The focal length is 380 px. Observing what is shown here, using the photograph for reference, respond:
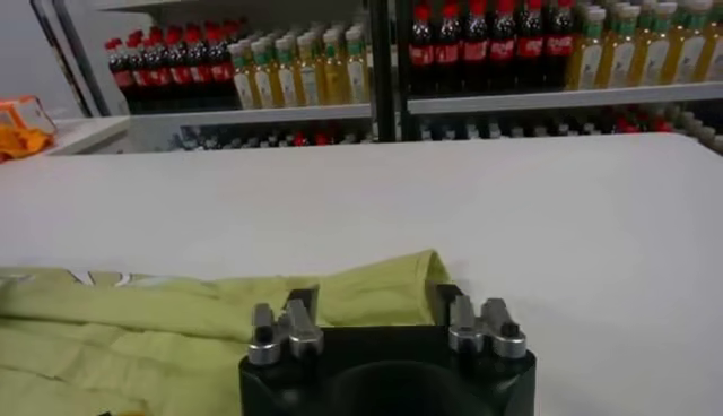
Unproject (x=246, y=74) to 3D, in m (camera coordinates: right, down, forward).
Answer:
(-0.362, -0.422, 1.141)

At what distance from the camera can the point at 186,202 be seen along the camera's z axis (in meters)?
0.532

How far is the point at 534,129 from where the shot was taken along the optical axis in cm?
119.7

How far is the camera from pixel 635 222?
39.4 cm

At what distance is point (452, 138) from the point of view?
48.14 inches

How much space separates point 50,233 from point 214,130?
3.452ft

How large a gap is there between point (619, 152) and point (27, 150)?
113.9cm

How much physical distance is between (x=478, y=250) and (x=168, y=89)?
47.24 inches

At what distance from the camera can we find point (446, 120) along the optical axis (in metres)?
1.272

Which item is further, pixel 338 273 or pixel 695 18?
pixel 695 18

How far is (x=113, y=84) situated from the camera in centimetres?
186.1

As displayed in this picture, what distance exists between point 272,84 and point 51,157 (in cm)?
59.5

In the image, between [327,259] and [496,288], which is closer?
[496,288]

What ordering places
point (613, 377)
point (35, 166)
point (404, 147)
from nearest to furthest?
point (613, 377), point (404, 147), point (35, 166)

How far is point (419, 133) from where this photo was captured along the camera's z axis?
1.277 meters

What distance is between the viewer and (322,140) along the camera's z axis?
1.238 metres

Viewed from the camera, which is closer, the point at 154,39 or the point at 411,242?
the point at 411,242

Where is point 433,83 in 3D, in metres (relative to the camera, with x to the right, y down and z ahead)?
(0.195, -0.371, 1.074)

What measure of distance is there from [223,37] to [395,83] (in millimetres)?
571

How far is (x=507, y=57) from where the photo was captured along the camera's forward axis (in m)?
0.997

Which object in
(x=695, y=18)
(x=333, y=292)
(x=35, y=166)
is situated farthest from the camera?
(x=695, y=18)

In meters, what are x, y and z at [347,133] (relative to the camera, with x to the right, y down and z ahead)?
(-0.064, -0.278, 1.332)

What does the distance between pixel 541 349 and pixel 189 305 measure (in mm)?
292
